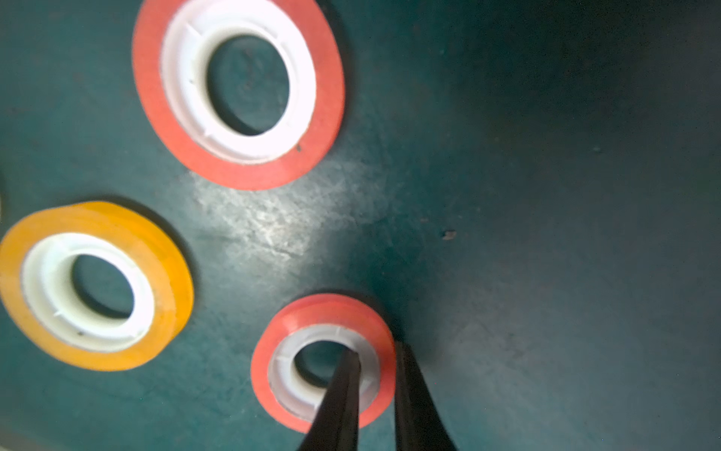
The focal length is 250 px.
camera range to the glossy red tape roll at x=286, y=320:
8.4 cm
the spot at x=487, y=144 depth from viewpoint:
8.2 cm
camera-to-spot at x=339, y=203 distance:
8.5 cm
the spot at x=311, y=385 vs the spot at x=401, y=401 nearer:
The spot at x=401, y=401
depth to the spot at x=415, y=281:
9.2 cm
Euclidean the glossy red tape roll at x=286, y=320–the spot at x=401, y=401:
4.2 cm
